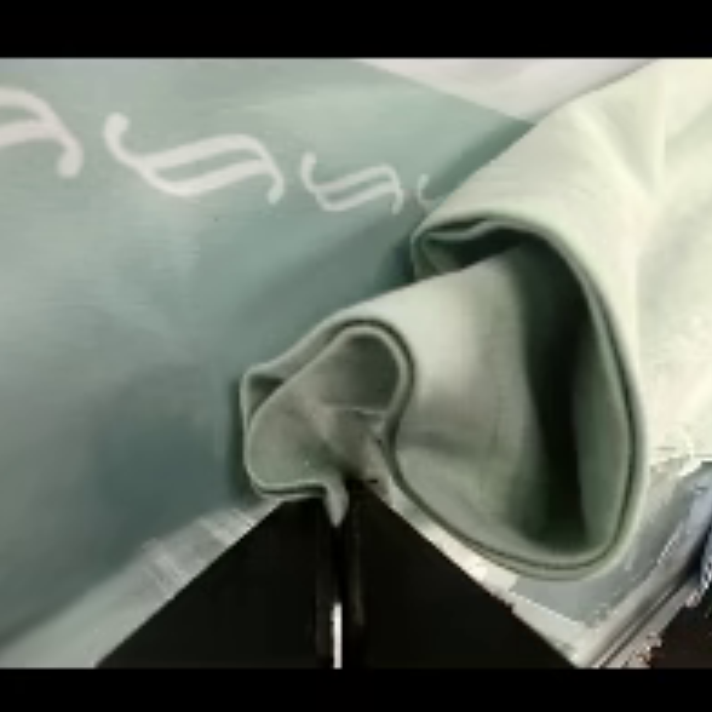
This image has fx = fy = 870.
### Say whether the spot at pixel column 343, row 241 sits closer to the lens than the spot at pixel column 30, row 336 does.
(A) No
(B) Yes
(A)

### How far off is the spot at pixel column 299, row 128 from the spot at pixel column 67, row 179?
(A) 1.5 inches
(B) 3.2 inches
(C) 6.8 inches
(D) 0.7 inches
(A)

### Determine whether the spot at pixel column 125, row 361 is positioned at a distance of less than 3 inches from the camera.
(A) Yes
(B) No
(B)

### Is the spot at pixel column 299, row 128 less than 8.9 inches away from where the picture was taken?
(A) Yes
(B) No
(A)

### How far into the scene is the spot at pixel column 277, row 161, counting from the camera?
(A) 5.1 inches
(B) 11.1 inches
(A)

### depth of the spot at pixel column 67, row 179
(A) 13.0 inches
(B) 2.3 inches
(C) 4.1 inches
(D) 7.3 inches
(C)

